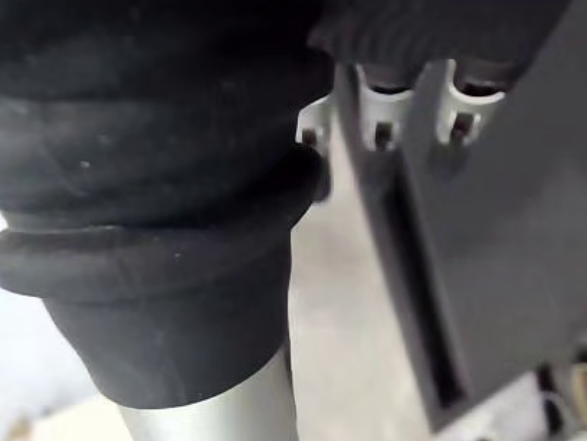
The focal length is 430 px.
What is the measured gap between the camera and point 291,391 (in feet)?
0.28

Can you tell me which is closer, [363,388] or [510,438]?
[363,388]

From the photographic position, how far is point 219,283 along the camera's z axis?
63 millimetres

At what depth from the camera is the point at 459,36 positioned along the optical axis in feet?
0.27

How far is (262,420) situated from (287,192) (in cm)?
4.1

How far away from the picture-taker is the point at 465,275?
0.30 meters

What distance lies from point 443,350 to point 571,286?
5.43 inches

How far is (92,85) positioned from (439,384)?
0.31 metres

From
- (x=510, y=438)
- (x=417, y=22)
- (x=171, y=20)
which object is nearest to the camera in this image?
(x=171, y=20)

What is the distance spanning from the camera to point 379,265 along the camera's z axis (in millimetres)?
275

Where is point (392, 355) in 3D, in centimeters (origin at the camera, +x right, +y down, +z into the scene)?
(6.5, 8.9, 28.4)

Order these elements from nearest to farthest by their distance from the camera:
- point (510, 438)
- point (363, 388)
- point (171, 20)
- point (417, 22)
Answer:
1. point (171, 20)
2. point (417, 22)
3. point (363, 388)
4. point (510, 438)

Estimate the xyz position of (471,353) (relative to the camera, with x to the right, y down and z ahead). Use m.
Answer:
(0.130, 0.098, 0.308)

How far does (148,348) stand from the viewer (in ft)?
0.21

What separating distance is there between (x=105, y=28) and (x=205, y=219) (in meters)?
0.03

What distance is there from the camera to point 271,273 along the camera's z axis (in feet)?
0.23

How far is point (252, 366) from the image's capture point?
72 mm

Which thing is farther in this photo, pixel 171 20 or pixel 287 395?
pixel 287 395

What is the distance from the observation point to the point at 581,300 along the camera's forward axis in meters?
0.35

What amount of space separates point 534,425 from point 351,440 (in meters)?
0.93

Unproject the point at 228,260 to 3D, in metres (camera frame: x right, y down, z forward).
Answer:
(-0.009, 0.005, 0.061)

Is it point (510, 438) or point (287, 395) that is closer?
point (287, 395)
